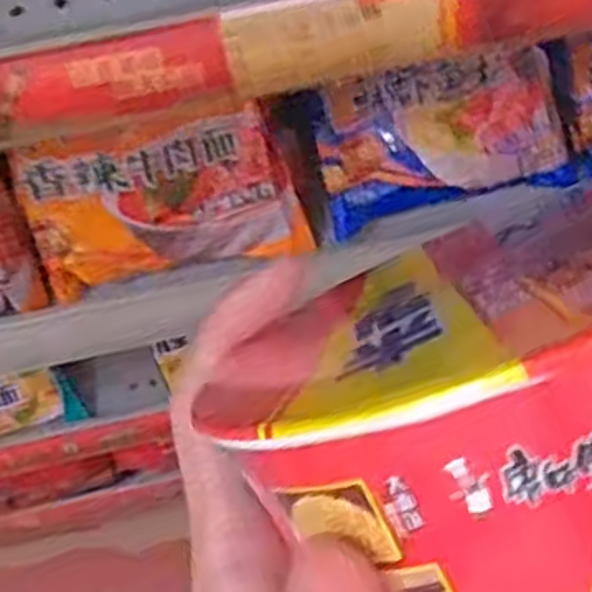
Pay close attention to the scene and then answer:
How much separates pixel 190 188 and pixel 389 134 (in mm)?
120

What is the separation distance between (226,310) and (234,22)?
0.138m

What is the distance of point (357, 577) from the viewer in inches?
6.58

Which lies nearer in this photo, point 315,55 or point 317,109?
point 315,55

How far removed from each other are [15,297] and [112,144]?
0.371 feet

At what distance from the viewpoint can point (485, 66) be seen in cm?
52.5

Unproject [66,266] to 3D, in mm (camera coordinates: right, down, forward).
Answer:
(-130, -17, 553)

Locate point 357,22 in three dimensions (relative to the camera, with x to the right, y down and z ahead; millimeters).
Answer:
(23, -101, 339)

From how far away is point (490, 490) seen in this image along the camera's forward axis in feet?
0.499

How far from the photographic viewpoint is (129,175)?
20.77 inches

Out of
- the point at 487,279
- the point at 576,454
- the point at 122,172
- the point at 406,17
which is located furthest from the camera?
the point at 122,172

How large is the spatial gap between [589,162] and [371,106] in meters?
0.144

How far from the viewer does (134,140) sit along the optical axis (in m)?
0.524

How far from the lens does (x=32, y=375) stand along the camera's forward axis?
75.4 centimetres

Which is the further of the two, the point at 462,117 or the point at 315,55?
the point at 462,117

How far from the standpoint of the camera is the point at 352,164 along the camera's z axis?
1.798 ft

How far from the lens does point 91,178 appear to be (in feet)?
1.726

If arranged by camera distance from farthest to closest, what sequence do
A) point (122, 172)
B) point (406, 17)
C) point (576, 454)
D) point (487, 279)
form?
point (122, 172) → point (406, 17) → point (487, 279) → point (576, 454)

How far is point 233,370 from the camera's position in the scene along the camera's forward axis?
0.798 ft

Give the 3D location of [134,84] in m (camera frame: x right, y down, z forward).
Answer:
(-0.060, -0.079, 0.354)

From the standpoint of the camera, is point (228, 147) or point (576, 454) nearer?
point (576, 454)

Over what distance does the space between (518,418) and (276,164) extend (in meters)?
0.416

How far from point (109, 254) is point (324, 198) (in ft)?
0.426
